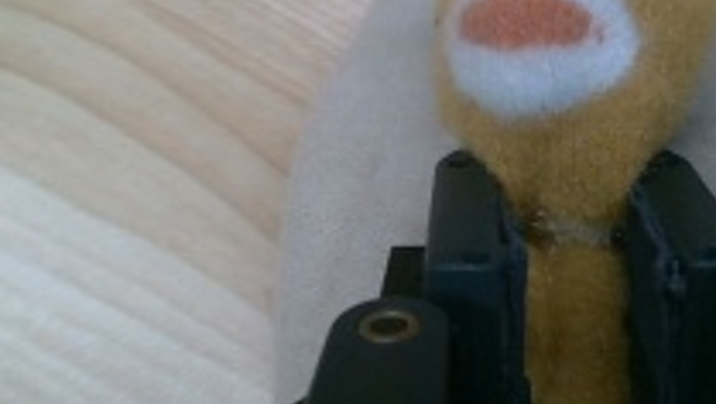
Does the camera see the bear-faced glove @ <573, 49> from a shorter distance than the point at <292, 59>?
Answer:
yes
Give me the depth of the point at <519, 35>. Round it.
Answer:
The point at <519, 35> sits 9 cm from the camera.
Is it more than 9 cm from the camera to the point at <90, 261>?
Answer:
yes
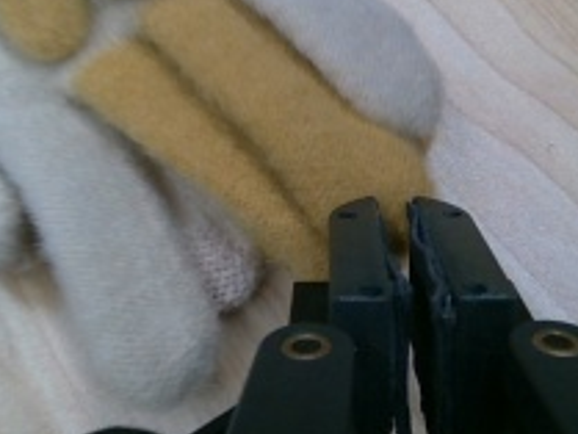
Does the camera see the point at <311, 139> from a shorter distance than the point at <515, 161>?
Answer:
yes
Give me the depth of the glove @ <214, 109>. Round it.
Answer:
The glove @ <214, 109> sits 11 cm from the camera.
Is it more than 6 cm from the camera to the point at <15, 189>?
Answer:
yes
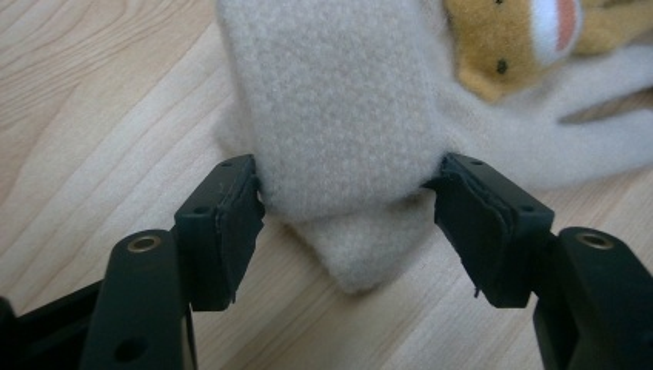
Does the camera see the cream cuff @ <339, 122> from a shorter distance than the small orange-and-white emblem @ <532, 31>?
Answer:
yes
Give me the depth of the point at <282, 289>. Round it.
Answer:
The point at <282, 289> sits 11 cm from the camera.
Is it more than 15 cm from the camera to the point at <476, 262>?
Answer:
no
